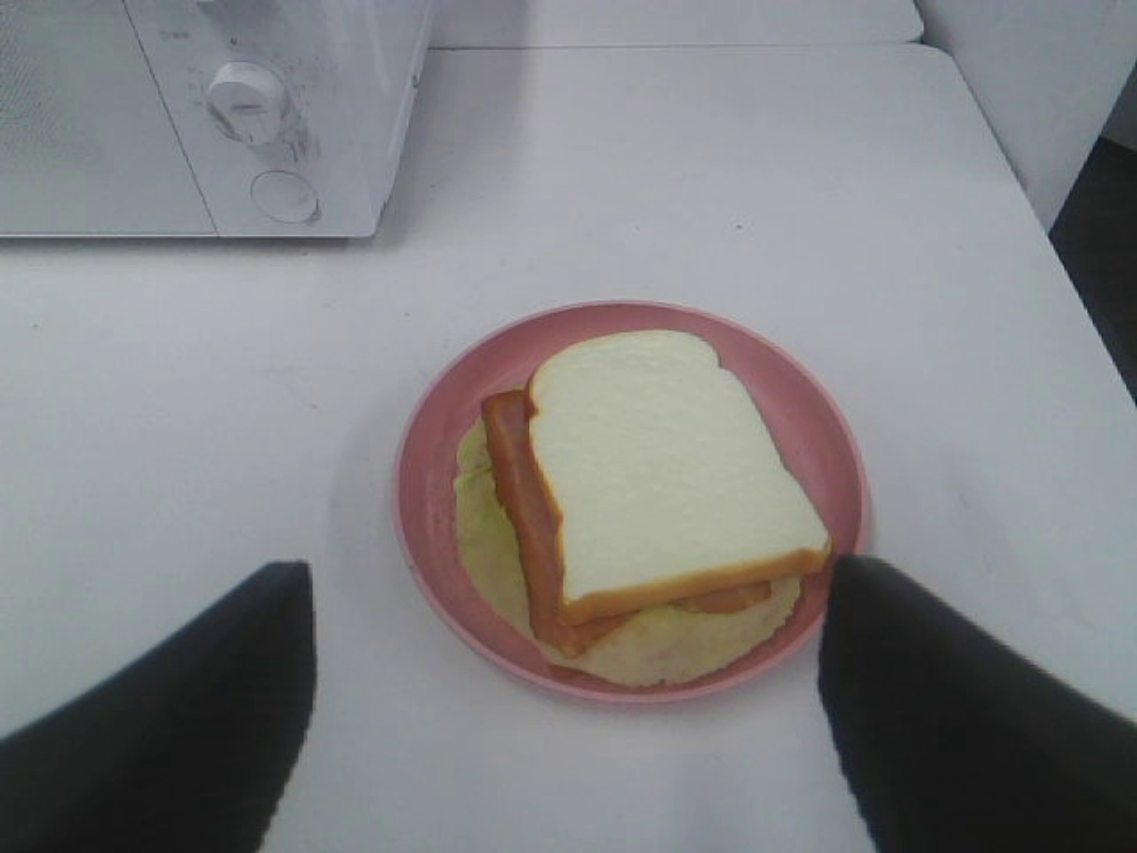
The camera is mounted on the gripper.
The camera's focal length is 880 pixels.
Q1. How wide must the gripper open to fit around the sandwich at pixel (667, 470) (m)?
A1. Something like 0.139 meters.

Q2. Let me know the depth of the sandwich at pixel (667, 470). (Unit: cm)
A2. Depth: 37.1 centimeters.

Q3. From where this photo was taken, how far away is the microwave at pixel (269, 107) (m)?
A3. About 0.441 meters.

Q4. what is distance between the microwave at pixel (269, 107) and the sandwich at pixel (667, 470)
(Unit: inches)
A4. Around 10.5 inches.

